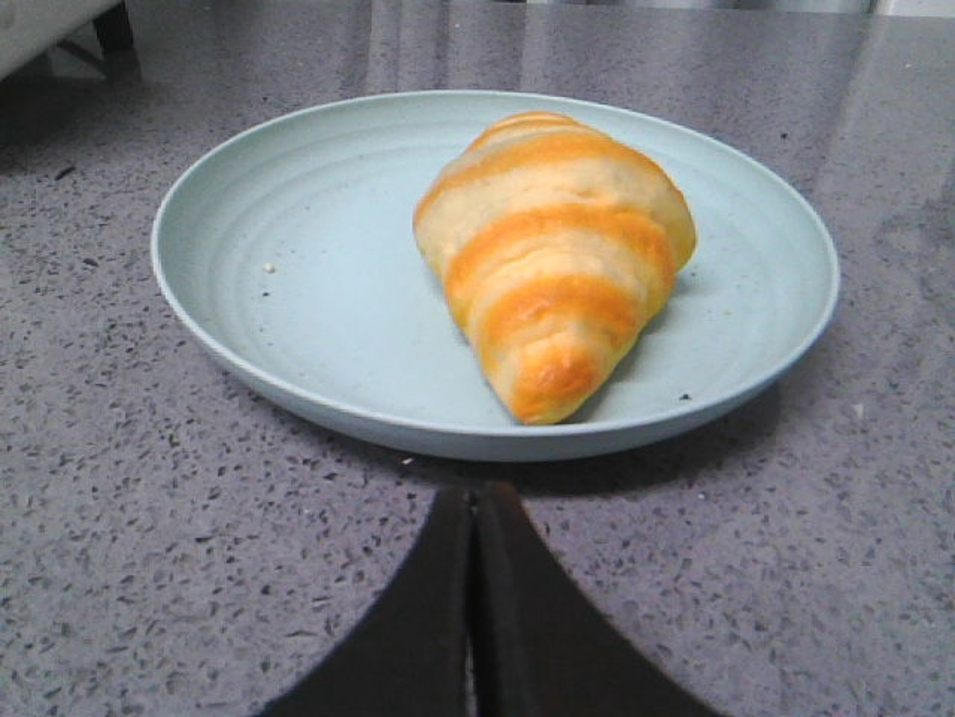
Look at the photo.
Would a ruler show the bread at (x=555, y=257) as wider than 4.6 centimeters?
yes

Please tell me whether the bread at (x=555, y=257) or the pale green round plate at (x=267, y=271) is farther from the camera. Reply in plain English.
Ranking the bread at (x=555, y=257) and the pale green round plate at (x=267, y=271) by depth, the farther comes out as the pale green round plate.

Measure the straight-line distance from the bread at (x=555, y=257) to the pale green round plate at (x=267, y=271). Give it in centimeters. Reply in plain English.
The pale green round plate at (x=267, y=271) lies at a distance from the bread at (x=555, y=257) of about 10.0 centimeters.

